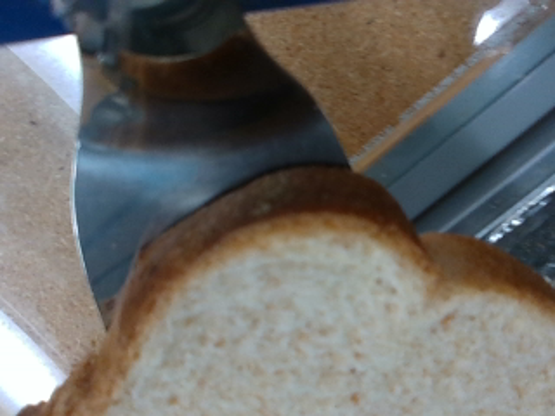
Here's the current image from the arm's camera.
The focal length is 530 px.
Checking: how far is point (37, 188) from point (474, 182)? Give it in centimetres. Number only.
18.0
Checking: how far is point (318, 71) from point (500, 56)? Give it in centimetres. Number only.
8.1
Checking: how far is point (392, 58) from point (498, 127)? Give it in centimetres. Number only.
7.4
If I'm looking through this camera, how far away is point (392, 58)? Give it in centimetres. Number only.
23.0
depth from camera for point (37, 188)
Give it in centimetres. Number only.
23.3
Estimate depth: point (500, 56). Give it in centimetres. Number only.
17.0
